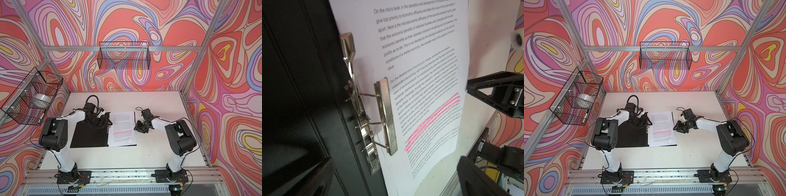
**Question:** Judge whether point <338, 149> lies more than 4.5 cm away from the camera. Reply YES or NO.
**Answer:** YES

**Question:** How much distance separates the camera from point <293, 54>? Give it in cm.
**Answer:** about 7.5 cm

**Question:** Is point <423, 124> less than 10 cm away from where the picture was taken? Reply YES or NO.
**Answer:** NO

**Question:** what depth is the shiny ribbed metal clip at <386, 116> at
Give it in cm.
**Answer:** about 10.2 cm

**Question:** Estimate depth: point <473, 20>. Give it in cm.
**Answer:** about 22.3 cm

**Question:** For this image, determine the depth of point <446, 160>. Give it in cm.
**Answer:** about 29.6 cm

**Question:** what is distance of point <348, 183> to the camera
Give it in cm.
**Answer:** about 12.4 cm

**Question:** In three-dimensional space, how far apart are point <293, 54> and point <446, 160>? Give it in cm.
**Answer:** about 33.2 cm

